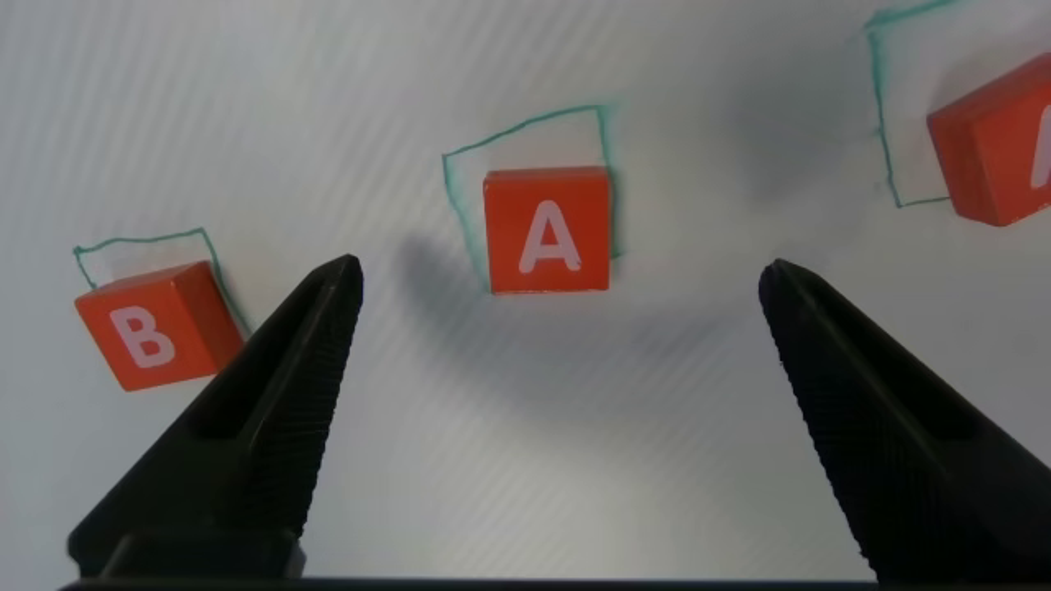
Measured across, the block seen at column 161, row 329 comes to 3cm.
